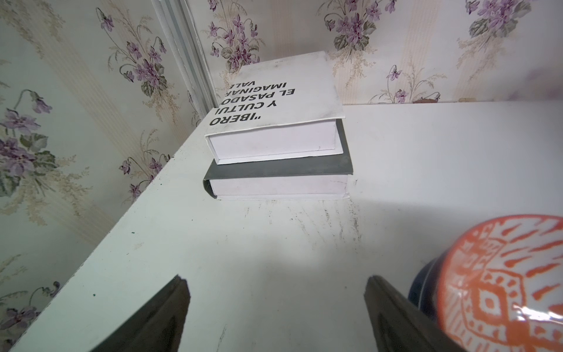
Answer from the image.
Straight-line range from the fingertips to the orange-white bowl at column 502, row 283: 0.128 m.
